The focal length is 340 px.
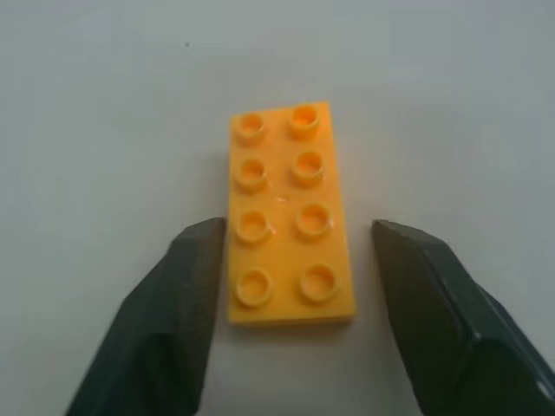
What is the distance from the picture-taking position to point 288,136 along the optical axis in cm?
9.6

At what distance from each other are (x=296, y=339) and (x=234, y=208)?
0.039 meters

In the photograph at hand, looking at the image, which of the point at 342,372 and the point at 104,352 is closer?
the point at 104,352

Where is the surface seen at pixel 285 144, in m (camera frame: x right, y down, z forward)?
(0.002, -0.018, 0.096)

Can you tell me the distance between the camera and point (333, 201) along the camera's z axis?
0.089m

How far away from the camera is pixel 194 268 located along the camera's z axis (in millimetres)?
71

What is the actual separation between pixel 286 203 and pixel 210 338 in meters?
0.038

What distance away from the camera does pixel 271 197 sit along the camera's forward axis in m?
0.091

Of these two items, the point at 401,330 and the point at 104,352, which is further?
the point at 401,330

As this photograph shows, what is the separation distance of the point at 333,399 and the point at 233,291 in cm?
3.6

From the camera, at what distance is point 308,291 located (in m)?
0.079

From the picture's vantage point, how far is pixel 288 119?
0.097m

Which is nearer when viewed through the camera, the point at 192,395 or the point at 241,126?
the point at 192,395

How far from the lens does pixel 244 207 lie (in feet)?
0.296

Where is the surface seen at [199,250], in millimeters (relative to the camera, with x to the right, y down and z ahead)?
(-17, 9, 77)

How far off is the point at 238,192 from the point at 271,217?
0.012 m

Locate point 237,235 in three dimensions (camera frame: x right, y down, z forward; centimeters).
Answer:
(-1.0, 0.7, 8.7)

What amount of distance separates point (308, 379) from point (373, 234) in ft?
0.143

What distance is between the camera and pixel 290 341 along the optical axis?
0.302 ft

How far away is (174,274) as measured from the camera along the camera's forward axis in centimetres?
6.9
